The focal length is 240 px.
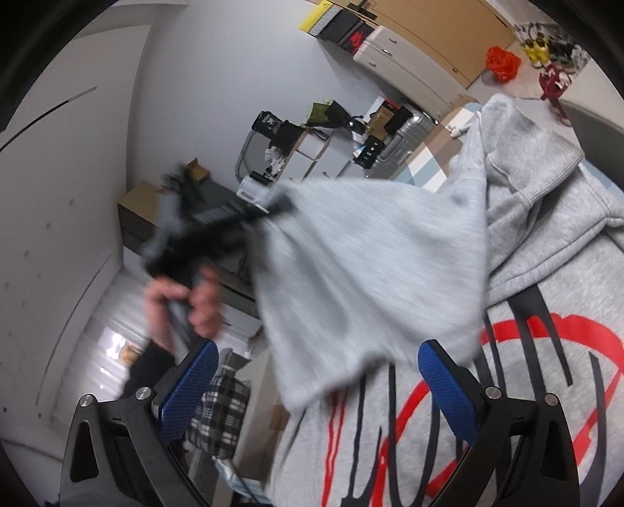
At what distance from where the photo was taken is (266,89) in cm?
138.8

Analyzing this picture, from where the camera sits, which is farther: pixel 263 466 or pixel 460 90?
pixel 460 90

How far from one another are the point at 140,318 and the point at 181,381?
11.826ft

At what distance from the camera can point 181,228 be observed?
194mm

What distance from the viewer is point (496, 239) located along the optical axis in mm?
169

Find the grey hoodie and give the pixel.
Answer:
(546, 273)

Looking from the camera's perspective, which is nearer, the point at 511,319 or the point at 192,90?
the point at 511,319

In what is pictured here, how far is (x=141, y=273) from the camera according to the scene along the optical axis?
2.699m

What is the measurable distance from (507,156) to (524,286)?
0.146 meters

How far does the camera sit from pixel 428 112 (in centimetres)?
97.1

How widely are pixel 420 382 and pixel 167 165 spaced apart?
106.00 inches

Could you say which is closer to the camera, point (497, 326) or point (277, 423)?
point (497, 326)

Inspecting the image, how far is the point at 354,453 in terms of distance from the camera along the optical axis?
0.201 m

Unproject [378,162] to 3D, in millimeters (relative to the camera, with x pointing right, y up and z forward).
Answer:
(286, 532, 1070)

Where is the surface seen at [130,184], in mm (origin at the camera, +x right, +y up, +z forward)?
(-2375, 1090, 2158)

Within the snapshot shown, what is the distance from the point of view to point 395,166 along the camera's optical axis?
1055mm

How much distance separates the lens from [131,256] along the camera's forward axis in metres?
2.485

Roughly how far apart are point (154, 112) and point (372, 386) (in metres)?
2.650
